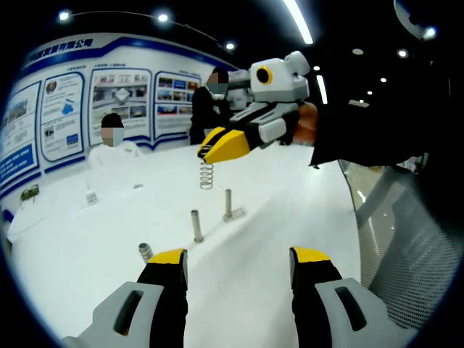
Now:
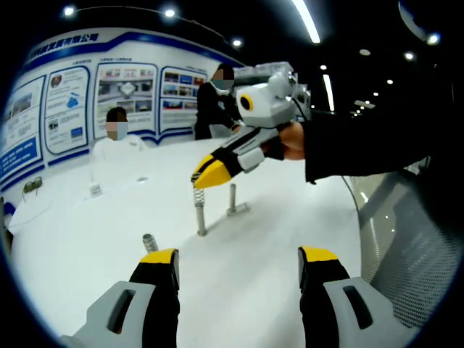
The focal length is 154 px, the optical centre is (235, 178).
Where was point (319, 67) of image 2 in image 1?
[312, 68]
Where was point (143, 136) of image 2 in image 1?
[138, 142]
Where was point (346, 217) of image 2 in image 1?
[345, 216]
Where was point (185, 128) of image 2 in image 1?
[180, 133]
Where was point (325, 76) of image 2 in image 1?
[318, 77]
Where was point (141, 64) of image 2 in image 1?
[135, 69]
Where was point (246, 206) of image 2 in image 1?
[243, 210]
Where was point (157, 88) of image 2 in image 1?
[151, 93]
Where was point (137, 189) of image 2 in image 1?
[133, 196]
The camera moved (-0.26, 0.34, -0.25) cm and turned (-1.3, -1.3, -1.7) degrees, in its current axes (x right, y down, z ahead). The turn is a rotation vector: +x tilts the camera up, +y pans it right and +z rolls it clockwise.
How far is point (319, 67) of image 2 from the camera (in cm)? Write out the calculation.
Same point in image 1: (312, 68)
Lens distortion: too large to triangulate
Depth by eye ≈ 310.5 cm
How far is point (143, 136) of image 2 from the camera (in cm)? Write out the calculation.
Same point in image 1: (138, 142)
Lens distortion: too large to triangulate
Depth by eye ≈ 186.4 cm
